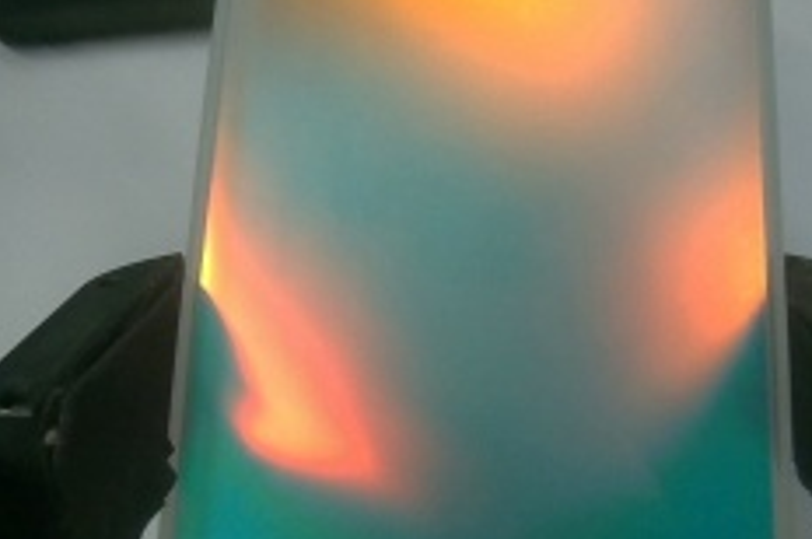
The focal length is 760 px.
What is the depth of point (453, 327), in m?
0.082
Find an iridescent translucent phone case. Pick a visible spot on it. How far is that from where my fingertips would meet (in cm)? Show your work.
Where the fingertips would meet: at (457, 305), depth ≈ 11.2 cm
Iridescent translucent phone case: at (498, 194), depth ≈ 8.4 cm
Ahead = object depth - fingertip depth = 8.4 - 11.2 = -2.8 cm
Right of the fingertips ≈ 0.2 cm
Down from the fingertips ≈ -1.4 cm
Straight-line distance = sqrt(ahead^2 + right^2 + down^2) = sqrt((-2.8)^2 + 0.2^2 + (-1.4)^2) = 3.1 cm
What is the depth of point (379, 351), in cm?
8.2
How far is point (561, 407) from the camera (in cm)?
8.1
